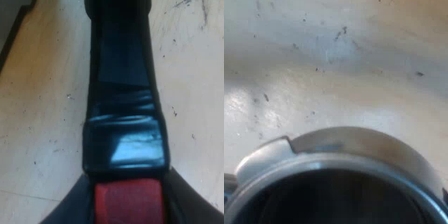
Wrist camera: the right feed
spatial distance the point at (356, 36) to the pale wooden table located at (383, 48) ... 0.7 inches
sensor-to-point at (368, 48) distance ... 10.4 inches
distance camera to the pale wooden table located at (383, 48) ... 10.3 inches
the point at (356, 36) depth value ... 10.3 inches
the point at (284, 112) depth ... 10.9 inches
